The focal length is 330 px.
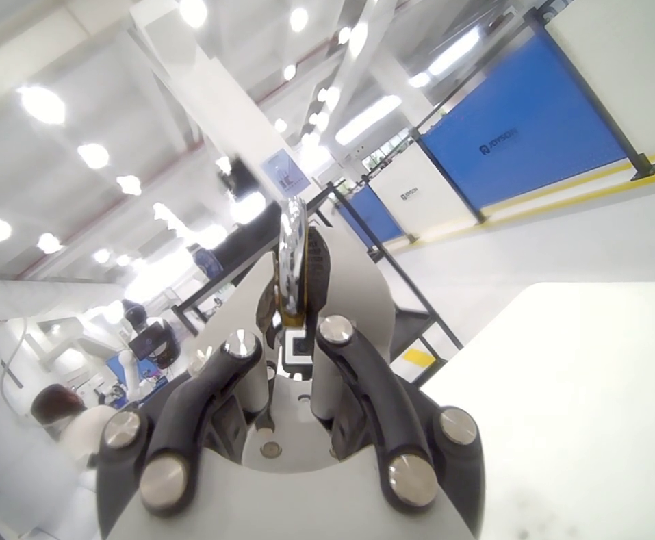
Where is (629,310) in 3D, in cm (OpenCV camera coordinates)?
(42.0, 5.7, 47.1)

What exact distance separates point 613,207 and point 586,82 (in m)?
0.741

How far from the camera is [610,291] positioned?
20.55 inches

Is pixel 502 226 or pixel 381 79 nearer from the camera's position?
pixel 502 226

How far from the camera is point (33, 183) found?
3.402 m

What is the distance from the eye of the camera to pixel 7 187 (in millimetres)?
3214

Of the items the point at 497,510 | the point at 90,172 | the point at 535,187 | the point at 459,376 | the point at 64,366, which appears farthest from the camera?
the point at 64,366

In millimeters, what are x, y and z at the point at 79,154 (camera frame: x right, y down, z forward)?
(-2923, -1359, 3526)

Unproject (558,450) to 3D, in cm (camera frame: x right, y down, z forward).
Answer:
(26.2, 20.5, 38.3)

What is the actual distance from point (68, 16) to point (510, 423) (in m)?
3.470

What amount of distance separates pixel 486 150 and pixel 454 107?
44.8 cm

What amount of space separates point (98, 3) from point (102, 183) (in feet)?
8.351

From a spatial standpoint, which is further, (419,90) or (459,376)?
(419,90)

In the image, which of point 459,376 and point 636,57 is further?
point 636,57

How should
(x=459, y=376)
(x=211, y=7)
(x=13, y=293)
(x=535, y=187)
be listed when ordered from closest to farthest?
(x=459, y=376) < (x=535, y=187) < (x=211, y=7) < (x=13, y=293)

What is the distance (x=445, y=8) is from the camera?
5251mm

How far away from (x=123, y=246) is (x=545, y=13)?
6139 mm

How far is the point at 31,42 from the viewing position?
2066 mm

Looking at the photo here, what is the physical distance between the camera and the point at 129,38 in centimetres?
283.0

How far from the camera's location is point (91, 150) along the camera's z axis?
359.6 cm

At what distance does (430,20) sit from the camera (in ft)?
17.421

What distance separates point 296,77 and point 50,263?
4795 mm

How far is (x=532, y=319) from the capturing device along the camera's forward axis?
0.603 metres
